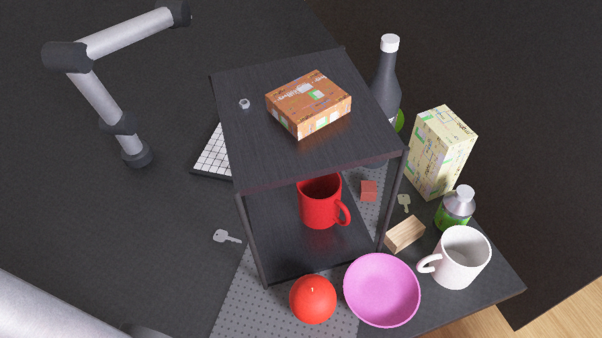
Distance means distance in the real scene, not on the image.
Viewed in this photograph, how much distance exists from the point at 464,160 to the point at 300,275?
37.4cm

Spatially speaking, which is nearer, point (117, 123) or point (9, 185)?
point (117, 123)

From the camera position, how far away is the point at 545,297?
1005mm

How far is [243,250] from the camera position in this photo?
28.04 inches

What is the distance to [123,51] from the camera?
1.15m

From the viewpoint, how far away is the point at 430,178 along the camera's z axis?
2.357ft

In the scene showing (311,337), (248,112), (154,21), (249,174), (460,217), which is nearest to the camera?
(249,174)

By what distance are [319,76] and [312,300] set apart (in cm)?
34.1

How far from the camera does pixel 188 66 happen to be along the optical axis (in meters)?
1.09

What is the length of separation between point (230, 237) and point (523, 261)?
84.7 centimetres

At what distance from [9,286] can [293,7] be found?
1.22 m

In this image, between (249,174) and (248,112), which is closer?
(249,174)

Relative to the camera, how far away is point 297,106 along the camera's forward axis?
0.47 metres

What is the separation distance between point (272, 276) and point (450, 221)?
0.34m

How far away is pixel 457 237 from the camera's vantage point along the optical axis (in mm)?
652

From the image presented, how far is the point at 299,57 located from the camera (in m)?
0.58

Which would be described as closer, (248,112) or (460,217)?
(248,112)

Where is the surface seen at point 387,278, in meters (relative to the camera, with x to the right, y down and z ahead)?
(0.155, 0.197, 0.659)

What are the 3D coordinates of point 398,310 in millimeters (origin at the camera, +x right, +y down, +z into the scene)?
(165, 240, 619)

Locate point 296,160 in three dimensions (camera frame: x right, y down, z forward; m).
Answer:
(-0.005, -0.010, 0.448)

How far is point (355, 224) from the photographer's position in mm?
719

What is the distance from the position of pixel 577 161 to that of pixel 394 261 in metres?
0.49

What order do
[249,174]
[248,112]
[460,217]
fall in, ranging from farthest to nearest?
[460,217] → [248,112] → [249,174]
